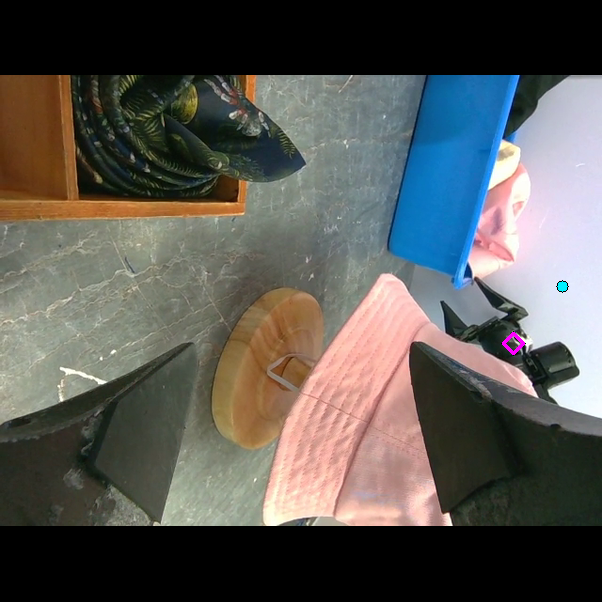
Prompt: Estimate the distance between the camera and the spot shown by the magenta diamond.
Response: around 65.9 centimetres

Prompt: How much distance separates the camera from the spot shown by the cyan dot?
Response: around 73.5 centimetres

